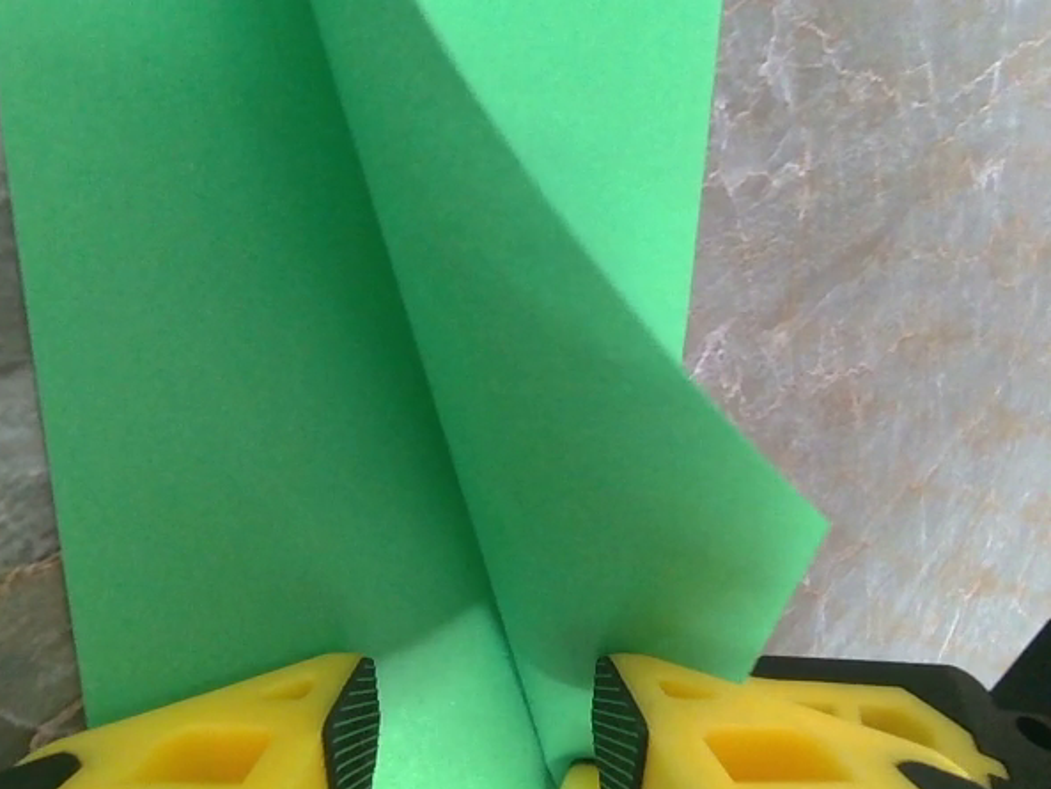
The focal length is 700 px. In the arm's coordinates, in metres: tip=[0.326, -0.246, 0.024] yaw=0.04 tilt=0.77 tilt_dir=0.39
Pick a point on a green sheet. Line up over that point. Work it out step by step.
Green sheet: at (355, 256)
Going straight down, the gripper lands at: (432, 653)
Error right in the picture ≈ -0.009 m
Error up in the picture ≈ 0.056 m
Picture right, in the arm's axes = (cos(yaw), sin(yaw)) = (cos(0.04), sin(0.04)) = (0.999, 0.040)
Picture up, in the arm's axes = (-sin(yaw), cos(yaw)) = (-0.040, 0.999)
Move = error right × picture right + error up × picture up = -0.009 × (0.999, 0.040) + 0.056 × (-0.040, 0.999) = (-0.011, 0.056) m
New position = tip + move = (0.326, -0.246) + (-0.011, 0.056) = (0.315, -0.190) m
Length of the move = √((-0.011)² + 0.056²) = 0.057 m
Lined up already (within 0.02 m)? 0.057 ≥ 0.02, so no
